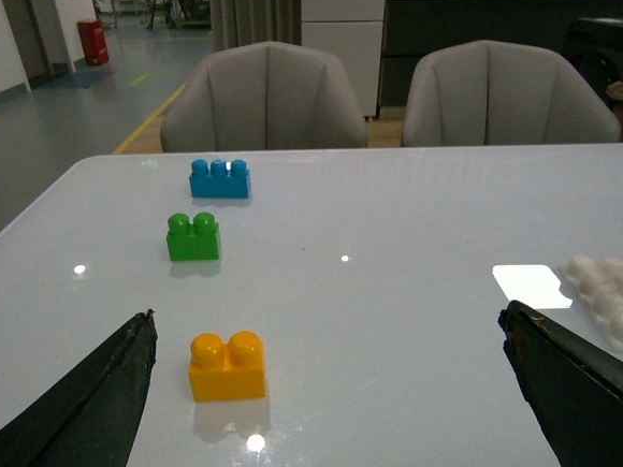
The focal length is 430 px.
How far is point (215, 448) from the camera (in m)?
0.338
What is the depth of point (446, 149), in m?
0.883
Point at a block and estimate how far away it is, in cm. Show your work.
Location: (226, 367)
Endpoints: (190, 368), (265, 364)
Size in pixels = sqrt((265 - 190)**2 + (368 - 364)**2) = 75 px
Real size ~ 6.3 cm
Depth = focal length * real size / size in pixels = 430 * 6.3 / 75 = 36.1 cm
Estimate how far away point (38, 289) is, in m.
0.525
